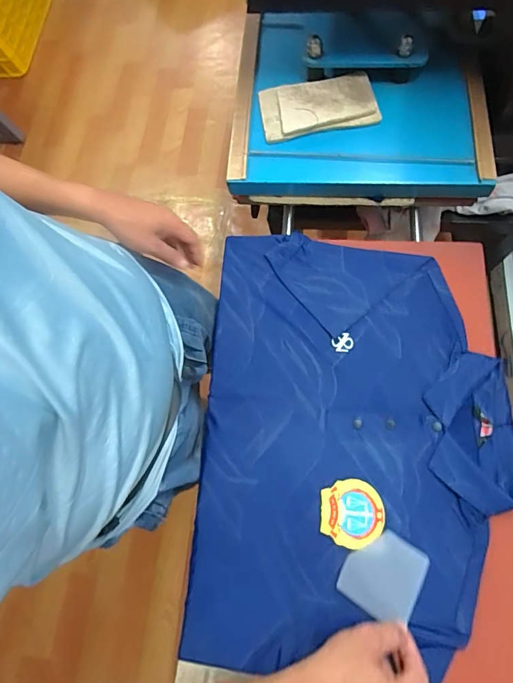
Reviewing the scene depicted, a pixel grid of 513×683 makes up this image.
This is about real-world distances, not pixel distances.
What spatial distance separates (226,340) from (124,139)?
55.67 inches

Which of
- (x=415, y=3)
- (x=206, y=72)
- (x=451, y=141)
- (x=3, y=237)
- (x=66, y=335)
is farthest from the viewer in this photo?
(x=206, y=72)

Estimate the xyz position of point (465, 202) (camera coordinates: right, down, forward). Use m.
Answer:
(0.346, -0.232, 0.662)

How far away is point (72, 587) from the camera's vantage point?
1.41 metres

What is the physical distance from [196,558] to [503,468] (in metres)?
0.40

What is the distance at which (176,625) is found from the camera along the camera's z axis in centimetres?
132.2

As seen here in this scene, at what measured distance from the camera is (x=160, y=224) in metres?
0.56

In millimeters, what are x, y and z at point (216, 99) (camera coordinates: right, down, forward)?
(-161, -1004, 1645)

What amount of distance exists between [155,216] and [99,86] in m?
1.60

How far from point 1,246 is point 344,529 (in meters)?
0.51

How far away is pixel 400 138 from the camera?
63.2cm

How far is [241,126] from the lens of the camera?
0.66 meters

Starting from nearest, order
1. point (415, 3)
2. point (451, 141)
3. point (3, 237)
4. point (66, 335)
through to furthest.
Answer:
1. point (3, 237)
2. point (66, 335)
3. point (415, 3)
4. point (451, 141)

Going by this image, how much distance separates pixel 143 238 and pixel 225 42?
1643mm

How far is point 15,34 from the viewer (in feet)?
5.48

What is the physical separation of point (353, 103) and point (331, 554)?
63.0 cm

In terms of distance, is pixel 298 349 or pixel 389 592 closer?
pixel 389 592

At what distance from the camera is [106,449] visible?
38.4 centimetres

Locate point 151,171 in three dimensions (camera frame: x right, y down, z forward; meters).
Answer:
(-0.409, -0.689, 1.666)

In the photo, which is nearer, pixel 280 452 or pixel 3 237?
pixel 3 237

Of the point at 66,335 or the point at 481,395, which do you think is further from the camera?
the point at 481,395

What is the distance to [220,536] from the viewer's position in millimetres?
625

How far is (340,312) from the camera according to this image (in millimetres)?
652
